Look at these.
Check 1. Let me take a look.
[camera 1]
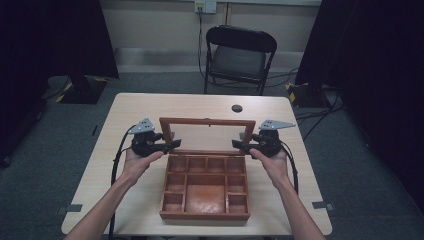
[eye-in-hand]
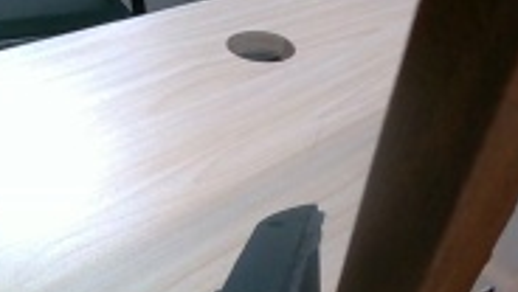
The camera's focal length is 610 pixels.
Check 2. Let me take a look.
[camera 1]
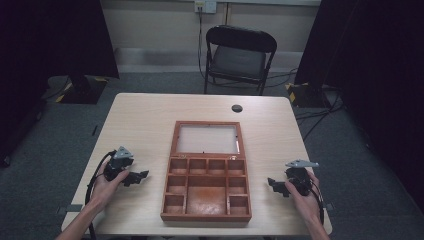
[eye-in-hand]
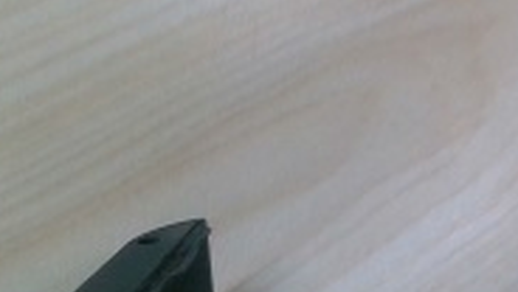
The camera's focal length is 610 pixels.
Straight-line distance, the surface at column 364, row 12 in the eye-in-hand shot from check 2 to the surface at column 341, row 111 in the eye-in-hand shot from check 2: 1.1 inches.
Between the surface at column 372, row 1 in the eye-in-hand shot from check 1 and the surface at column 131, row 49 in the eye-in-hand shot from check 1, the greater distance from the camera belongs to the surface at column 372, row 1 in the eye-in-hand shot from check 1.
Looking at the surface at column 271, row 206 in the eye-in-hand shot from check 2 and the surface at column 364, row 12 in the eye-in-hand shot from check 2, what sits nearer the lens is the surface at column 271, row 206 in the eye-in-hand shot from check 2.
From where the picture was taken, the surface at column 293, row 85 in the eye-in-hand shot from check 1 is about 16.7 inches away.
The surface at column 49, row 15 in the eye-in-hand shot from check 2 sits 6.3 inches from the camera.
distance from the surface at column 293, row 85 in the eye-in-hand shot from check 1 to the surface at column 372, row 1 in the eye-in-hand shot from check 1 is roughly 7.0 inches
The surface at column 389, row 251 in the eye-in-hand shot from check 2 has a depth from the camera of 4.6 inches.
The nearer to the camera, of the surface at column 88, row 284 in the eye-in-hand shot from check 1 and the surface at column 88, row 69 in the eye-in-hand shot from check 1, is the surface at column 88, row 284 in the eye-in-hand shot from check 1.
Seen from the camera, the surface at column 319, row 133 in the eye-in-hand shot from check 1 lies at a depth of 14.9 inches.
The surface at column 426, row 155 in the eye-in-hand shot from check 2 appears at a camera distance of 4.9 inches.
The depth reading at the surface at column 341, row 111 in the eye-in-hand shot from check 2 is 5.3 inches.
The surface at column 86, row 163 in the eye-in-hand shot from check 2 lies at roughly 5.4 inches from the camera.
